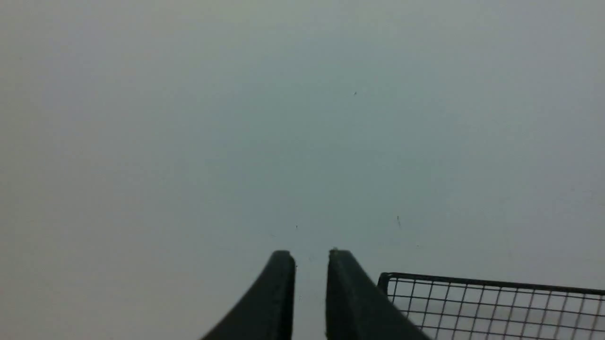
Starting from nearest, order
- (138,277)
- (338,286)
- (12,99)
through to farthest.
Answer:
(338,286)
(12,99)
(138,277)

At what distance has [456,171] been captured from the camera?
39.4 centimetres

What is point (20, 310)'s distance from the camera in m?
0.41

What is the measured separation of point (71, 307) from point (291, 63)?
31.7 cm

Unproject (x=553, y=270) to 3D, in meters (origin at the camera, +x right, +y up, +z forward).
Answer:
(0.259, -0.099, 0.445)

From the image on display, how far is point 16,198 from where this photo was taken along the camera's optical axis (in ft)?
1.21

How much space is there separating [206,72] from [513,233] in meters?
0.33

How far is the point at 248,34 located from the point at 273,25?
0.02 meters

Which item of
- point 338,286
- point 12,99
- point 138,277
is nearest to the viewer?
point 338,286

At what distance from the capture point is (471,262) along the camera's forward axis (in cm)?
43.4

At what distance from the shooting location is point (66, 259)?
0.39 m

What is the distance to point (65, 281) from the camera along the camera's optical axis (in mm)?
404

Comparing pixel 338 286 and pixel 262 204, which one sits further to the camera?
pixel 262 204

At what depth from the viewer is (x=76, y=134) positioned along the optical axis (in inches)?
13.90

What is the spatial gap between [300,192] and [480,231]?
184 millimetres

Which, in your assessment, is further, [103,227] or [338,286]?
[103,227]

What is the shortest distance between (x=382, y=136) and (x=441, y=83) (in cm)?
6.6

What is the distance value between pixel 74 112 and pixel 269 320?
33.2cm

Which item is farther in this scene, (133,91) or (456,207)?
(456,207)

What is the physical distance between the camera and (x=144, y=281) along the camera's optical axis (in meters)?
0.41

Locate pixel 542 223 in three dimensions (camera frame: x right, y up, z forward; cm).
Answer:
(23.5, -4.7, 42.3)

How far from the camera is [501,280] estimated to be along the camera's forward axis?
445 millimetres

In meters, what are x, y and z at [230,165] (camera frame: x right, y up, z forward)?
(-0.064, 0.009, 0.371)
